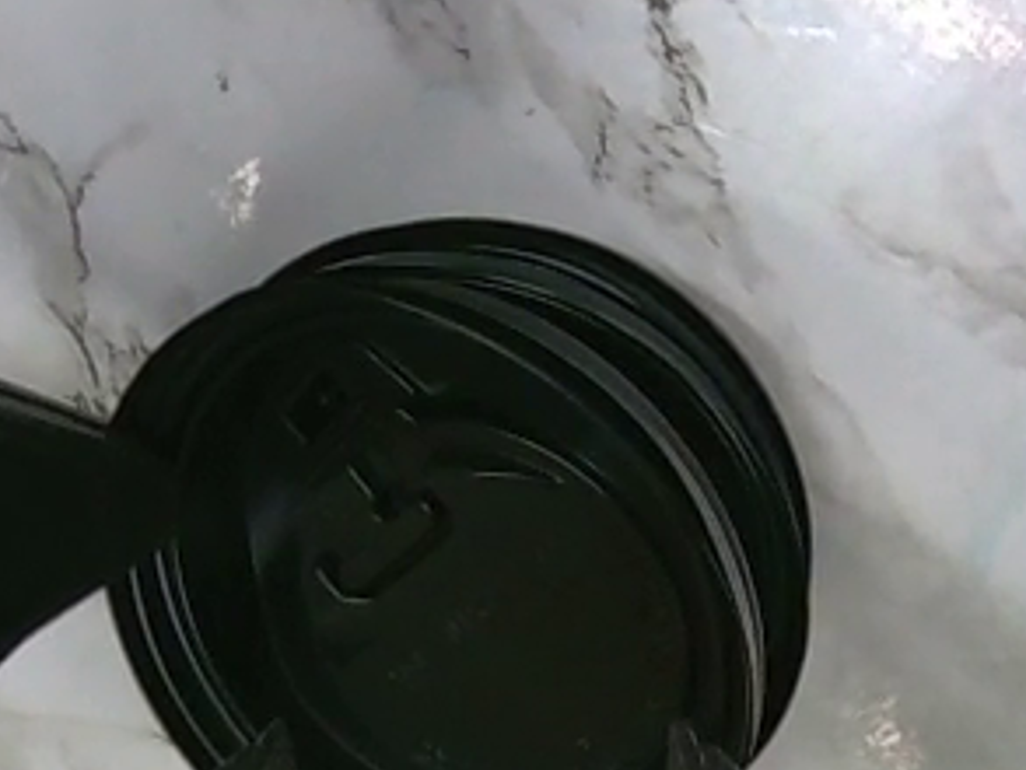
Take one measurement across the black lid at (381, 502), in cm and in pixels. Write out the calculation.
True size: about 9.5 cm
Opposite edges: (161, 349), (748, 757)
Size in pixels = sqrt((748 - 161)^2 + (757 - 349)^2) = 715 px
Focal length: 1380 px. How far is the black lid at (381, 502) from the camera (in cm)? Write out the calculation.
Distance from the camera = focal length * true size / size in pixels = 1380 * 9.5 / 715 = 18.3 cm
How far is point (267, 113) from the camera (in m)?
0.208
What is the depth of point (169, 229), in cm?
21.8
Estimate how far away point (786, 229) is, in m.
0.190
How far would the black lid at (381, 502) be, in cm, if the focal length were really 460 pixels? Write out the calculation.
Distance from the camera = focal length * true size / size in pixels = 460 * 9.5 / 715 = 6.1 cm
